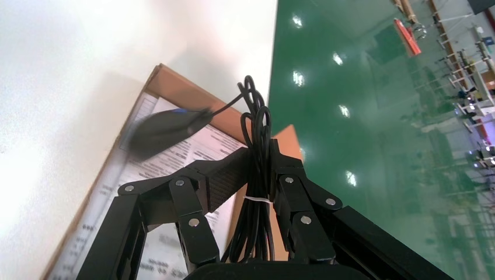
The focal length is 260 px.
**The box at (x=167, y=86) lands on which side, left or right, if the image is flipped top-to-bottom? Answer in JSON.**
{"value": "left"}

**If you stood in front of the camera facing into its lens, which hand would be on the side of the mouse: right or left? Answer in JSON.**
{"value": "right"}

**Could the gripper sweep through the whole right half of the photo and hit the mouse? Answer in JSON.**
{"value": "no"}

